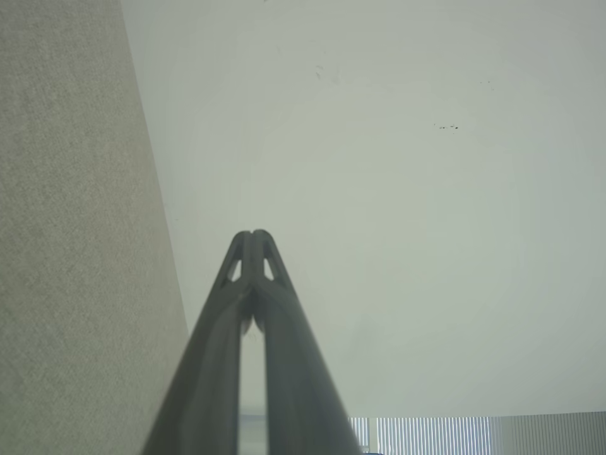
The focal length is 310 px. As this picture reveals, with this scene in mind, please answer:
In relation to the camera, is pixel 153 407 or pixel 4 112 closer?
pixel 4 112

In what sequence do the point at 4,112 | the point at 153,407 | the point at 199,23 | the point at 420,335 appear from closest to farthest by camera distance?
the point at 4,112, the point at 153,407, the point at 199,23, the point at 420,335

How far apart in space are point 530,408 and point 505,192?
69.9 centimetres

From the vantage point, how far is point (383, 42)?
483 mm

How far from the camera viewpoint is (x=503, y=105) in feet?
1.768

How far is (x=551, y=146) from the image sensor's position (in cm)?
57.5

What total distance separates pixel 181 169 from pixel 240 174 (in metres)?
0.119

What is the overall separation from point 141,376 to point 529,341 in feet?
2.880

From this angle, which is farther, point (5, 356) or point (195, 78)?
point (195, 78)

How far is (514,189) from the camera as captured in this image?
615 mm

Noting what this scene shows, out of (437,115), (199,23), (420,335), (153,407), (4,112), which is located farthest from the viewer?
(420,335)

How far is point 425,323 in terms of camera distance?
77.4 centimetres

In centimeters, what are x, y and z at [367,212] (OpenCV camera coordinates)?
(12.3, -3.2, 63.0)

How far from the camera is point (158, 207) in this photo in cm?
37.2

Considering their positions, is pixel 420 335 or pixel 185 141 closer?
pixel 185 141

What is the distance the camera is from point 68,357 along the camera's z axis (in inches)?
7.81

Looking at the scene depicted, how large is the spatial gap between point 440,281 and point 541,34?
1.552ft

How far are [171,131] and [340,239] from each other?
0.395m

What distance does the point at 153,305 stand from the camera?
357mm

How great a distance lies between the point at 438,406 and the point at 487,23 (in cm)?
91.6

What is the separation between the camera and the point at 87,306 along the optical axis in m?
0.220

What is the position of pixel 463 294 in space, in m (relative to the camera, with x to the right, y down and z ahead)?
(0.351, 0.146, 0.735)

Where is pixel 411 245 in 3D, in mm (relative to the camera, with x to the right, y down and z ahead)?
(220, 35, 670)
